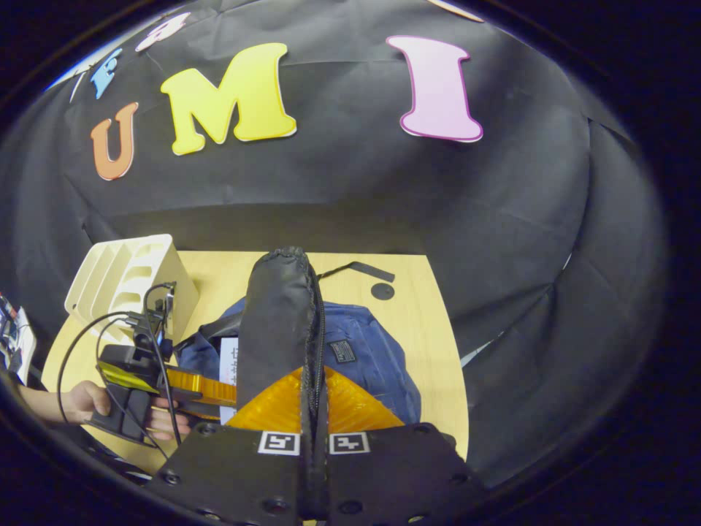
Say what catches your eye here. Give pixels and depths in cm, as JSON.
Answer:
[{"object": "white bookshelf", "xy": [129, 281], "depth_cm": 34.7}, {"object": "pale wooden tabletop", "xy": [418, 343], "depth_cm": 44.4}, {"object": "blue schoolbag", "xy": [376, 357], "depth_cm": 37.4}]

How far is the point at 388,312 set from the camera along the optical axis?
510mm

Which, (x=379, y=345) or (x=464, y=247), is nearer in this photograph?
(x=379, y=345)

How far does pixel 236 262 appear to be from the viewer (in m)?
0.65

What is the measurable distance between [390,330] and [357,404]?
0.39 metres

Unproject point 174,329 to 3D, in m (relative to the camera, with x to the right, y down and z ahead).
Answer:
(-0.373, 0.154, 0.394)

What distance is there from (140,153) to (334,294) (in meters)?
0.76

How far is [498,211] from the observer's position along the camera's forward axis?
1.583 ft

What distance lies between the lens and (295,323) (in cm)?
15.5

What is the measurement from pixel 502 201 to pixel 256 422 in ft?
1.99

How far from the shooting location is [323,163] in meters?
0.48

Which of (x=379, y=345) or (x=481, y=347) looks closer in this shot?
(x=379, y=345)

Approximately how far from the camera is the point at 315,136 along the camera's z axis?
0.44 m

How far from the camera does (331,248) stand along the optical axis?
664mm

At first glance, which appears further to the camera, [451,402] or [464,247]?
[464,247]

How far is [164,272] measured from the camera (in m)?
0.38

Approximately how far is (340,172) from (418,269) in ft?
1.11

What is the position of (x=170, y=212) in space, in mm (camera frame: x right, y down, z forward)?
(-541, -198, 578)
